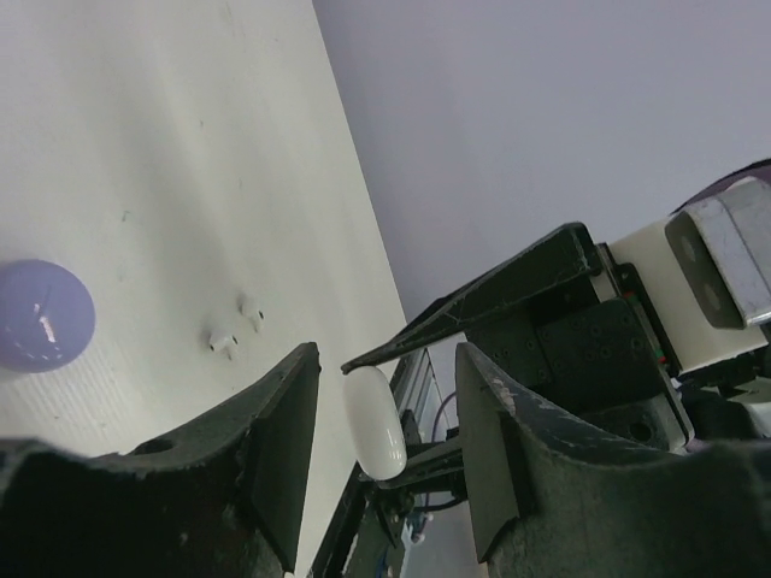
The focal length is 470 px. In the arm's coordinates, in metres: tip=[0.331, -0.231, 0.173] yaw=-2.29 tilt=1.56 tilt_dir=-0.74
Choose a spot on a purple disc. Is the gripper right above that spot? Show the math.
Purple disc: pixel (46, 306)
Going straight down, the gripper lands at: (24, 428)
Error right in the picture ≈ -0.026 m, after correcting for the viewing angle (in raw pixels, the point is right of the landing spot)
Error up in the picture ≈ 0.041 m
Picture right, in the arm's axes = (cos(yaw), sin(yaw)) = (cos(-2.29), sin(-2.29)) = (-0.659, -0.752)
Picture up, in the arm's axes = (-sin(yaw), cos(yaw)) = (0.752, -0.659)
Move = error right × picture right + error up × picture up = -0.026 × (-0.659, -0.752) + 0.041 × (0.752, -0.659) = (0.048, -0.007) m
Target = tip + move = (0.331, -0.231) + (0.048, -0.007) = (0.379, -0.238) m
Distance to move = √(0.048² + (-0.007)²) = 0.049 m
Lined up (within 0.02 m)? 0.049 ≥ 0.02, so no
